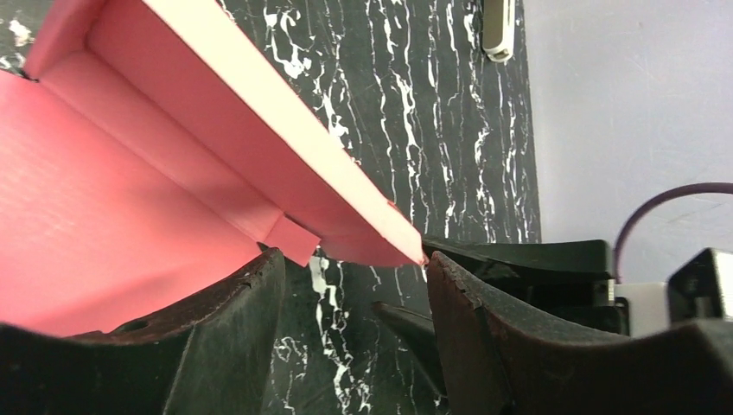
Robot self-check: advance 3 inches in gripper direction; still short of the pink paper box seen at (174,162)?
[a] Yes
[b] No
[b]
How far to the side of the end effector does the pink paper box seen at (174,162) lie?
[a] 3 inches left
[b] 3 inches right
[a]
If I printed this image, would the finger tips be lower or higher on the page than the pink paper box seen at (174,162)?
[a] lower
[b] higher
[a]
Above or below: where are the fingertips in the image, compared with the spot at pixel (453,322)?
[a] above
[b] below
[a]
